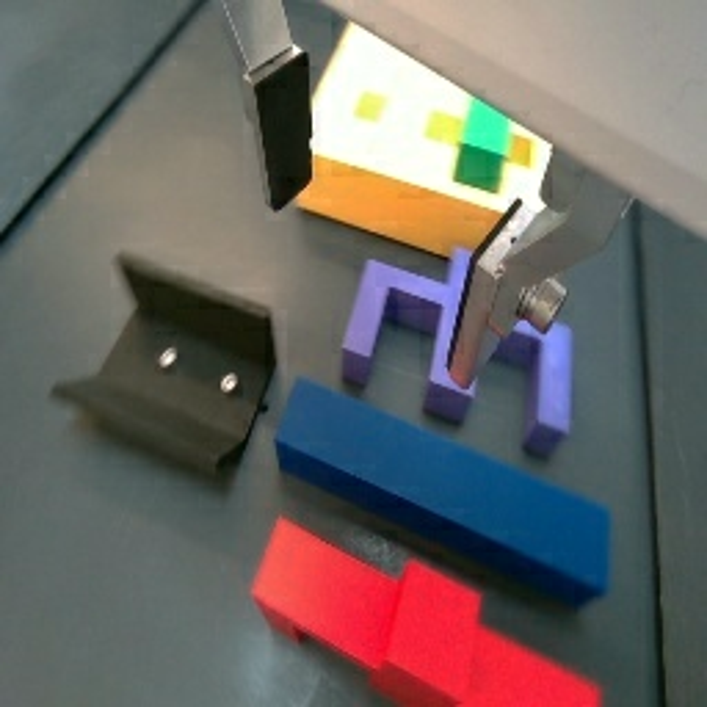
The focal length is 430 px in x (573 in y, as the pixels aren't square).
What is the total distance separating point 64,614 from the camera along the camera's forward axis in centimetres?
25.4

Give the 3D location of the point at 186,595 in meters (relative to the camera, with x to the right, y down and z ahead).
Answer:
(-0.097, 0.111, 0.260)

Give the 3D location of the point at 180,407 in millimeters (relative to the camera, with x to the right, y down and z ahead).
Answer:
(-118, 29, 307)

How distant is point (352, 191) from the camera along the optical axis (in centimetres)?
36.8

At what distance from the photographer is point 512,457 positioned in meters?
0.305

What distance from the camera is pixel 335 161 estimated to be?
35.5 cm

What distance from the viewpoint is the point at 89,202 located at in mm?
398

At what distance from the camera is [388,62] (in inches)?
16.43

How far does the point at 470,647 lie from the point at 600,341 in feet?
0.859

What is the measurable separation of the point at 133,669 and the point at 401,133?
0.348m

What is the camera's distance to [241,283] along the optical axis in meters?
0.364

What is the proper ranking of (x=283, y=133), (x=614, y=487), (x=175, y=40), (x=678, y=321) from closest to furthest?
(x=283, y=133) → (x=614, y=487) → (x=678, y=321) → (x=175, y=40)

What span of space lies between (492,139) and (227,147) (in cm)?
26.0

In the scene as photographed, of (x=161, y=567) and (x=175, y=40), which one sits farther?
(x=175, y=40)

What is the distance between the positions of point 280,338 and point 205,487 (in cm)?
10.2

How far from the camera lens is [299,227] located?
1.292ft

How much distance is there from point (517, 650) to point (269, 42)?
0.210 metres

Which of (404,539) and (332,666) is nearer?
(332,666)

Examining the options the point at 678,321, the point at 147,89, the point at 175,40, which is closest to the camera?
the point at 678,321

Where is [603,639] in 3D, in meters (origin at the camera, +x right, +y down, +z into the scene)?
(0.155, 0.130, 0.257)

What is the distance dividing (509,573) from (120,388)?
281mm

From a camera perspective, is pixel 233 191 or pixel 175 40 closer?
pixel 233 191

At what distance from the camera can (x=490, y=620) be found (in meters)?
0.260
